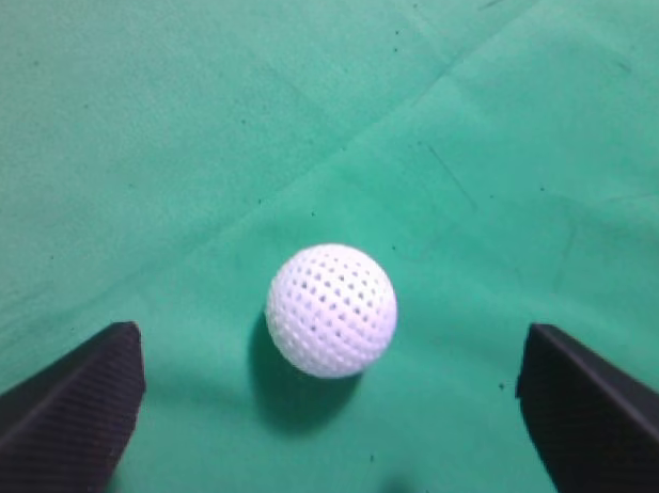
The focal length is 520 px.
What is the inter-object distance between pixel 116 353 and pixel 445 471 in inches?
5.32

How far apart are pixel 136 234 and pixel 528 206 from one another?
0.142 metres

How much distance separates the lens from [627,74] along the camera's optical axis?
0.204 m

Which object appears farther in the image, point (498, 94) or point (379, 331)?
point (498, 94)

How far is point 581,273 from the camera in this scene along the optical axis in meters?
0.201

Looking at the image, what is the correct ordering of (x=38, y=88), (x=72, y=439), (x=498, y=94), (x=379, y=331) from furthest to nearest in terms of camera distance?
(x=498, y=94) → (x=38, y=88) → (x=379, y=331) → (x=72, y=439)

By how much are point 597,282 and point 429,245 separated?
0.067 meters

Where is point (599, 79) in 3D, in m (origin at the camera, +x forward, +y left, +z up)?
(0.202, -0.104, 0.065)

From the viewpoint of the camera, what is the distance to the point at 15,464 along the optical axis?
7.5 centimetres

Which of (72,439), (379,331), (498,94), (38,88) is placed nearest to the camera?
(72,439)

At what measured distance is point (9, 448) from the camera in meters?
0.073

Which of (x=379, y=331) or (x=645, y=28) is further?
(x=645, y=28)

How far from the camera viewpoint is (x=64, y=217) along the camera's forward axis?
0.577ft

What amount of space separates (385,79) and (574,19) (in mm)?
79

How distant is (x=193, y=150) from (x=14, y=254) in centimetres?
6.7

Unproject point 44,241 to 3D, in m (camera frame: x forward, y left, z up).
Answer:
(0.175, 0.094, 0.002)

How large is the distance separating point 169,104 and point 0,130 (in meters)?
0.055

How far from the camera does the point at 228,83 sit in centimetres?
18.3

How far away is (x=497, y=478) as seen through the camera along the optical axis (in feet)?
0.645

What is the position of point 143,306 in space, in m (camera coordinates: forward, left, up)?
(0.179, 0.063, -0.020)

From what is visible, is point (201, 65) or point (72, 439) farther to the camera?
point (201, 65)

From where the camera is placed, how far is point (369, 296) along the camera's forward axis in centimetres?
15.1

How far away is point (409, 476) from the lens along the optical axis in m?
0.192
